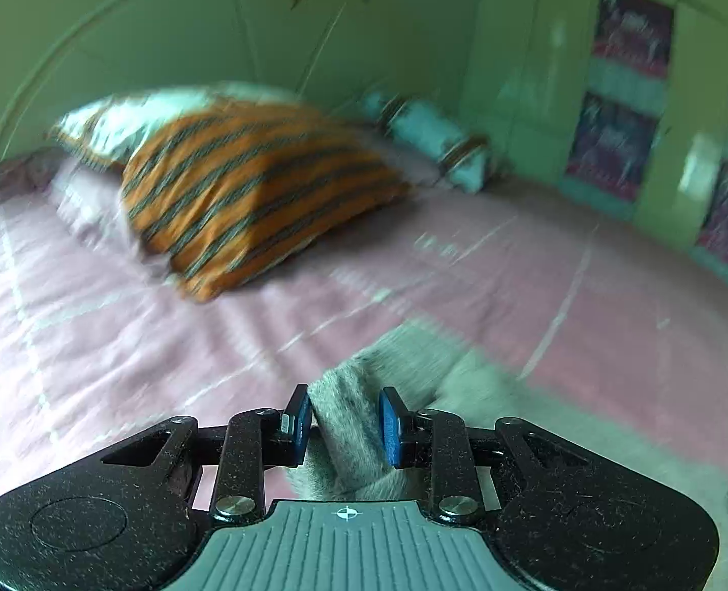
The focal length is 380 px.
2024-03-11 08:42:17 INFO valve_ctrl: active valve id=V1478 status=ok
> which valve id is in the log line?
V1478
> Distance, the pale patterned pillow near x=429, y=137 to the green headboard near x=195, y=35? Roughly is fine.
Around 22 inches
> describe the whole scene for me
a bed with a pinkish cover has an orange and dark striped pillow on it, with a pale one behind and a light blue roll-shaped item further back. in front, a black gripper is holding a piece of grey fabric. the headboard and wall look greenish, and some dark pink and purple panels show at the upper right.
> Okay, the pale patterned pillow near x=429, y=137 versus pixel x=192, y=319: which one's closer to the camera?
Pixel x=192, y=319
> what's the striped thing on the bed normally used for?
it's a pillow, used for resting your head on while lying down.
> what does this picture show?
a black gripper pinching a grey cloth over a bed with pillows on it.
